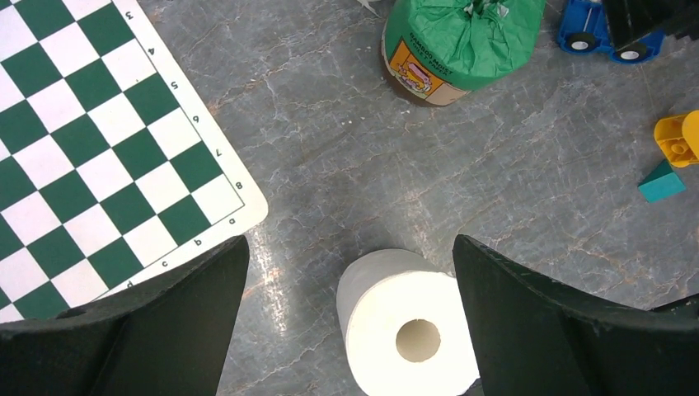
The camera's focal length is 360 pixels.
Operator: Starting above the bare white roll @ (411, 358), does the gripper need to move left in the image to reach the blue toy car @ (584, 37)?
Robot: No.
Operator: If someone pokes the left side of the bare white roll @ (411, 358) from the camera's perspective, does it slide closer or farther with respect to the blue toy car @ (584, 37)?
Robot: Closer.
